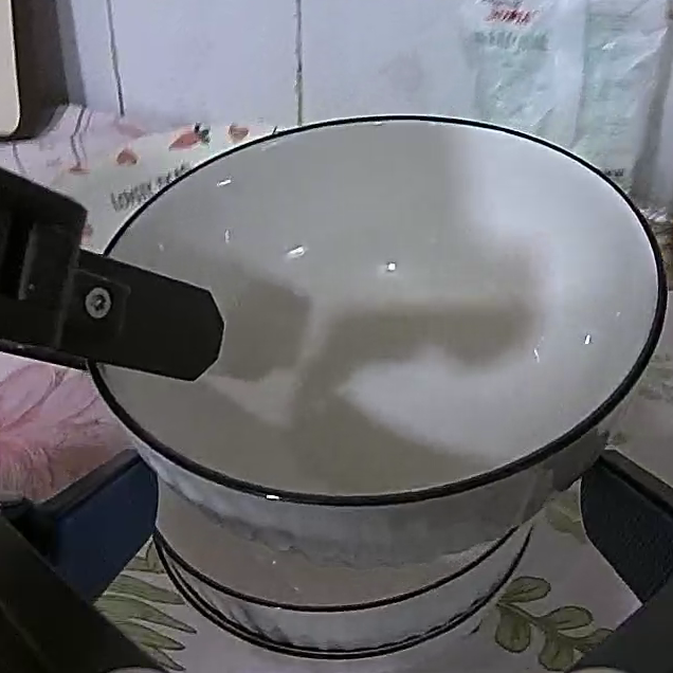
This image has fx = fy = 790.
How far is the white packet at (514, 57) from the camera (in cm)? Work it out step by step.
Physical size ≈ 6.5 cm
Opposite edges: (468, 54), (583, 63)
Size in pixels = √((583 - 468)² + (63 - 54)²) = 115 px
Distance from the camera = focal length · physical size / size in pixels = 790 · 6.5 / 115 = 44.7 cm
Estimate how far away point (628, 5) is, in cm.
39.8
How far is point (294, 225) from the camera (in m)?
0.191
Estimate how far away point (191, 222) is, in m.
0.176
